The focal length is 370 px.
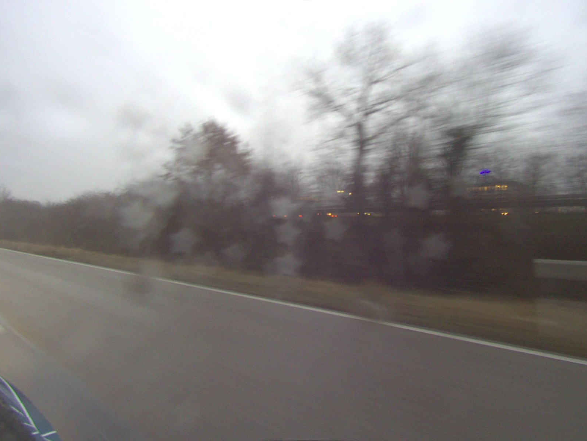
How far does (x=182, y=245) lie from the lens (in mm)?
18354

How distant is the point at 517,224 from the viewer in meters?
8.00

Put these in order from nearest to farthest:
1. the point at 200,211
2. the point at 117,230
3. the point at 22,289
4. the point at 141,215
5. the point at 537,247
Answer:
the point at 537,247, the point at 22,289, the point at 200,211, the point at 141,215, the point at 117,230

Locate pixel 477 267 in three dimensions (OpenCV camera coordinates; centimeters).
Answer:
(435, 108, 845)

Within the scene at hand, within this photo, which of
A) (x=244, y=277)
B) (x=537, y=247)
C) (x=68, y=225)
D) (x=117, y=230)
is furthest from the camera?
(x=68, y=225)

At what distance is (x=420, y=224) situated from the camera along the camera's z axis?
10.7 m

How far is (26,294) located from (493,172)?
37.4 ft

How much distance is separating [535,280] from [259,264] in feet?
29.1

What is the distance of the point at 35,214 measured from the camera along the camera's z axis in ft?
148

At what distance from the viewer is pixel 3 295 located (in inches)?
329

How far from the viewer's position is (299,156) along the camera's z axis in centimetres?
1951

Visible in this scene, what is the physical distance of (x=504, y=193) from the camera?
856cm

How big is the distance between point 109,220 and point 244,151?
1335 cm

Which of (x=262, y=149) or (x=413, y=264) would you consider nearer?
(x=413, y=264)

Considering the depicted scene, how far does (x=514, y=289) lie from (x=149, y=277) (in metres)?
9.62

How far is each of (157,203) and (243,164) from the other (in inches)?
263

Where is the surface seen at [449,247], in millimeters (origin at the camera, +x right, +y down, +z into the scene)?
(3952, 660, 9120)

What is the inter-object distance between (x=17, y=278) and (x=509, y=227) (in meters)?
13.8

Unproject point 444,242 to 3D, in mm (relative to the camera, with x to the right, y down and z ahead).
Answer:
(3850, 542, 9182)

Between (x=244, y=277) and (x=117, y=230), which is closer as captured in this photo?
(x=244, y=277)

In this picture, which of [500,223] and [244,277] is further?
[244,277]

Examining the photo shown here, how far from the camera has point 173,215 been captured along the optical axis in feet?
66.1

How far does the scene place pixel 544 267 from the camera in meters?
7.78
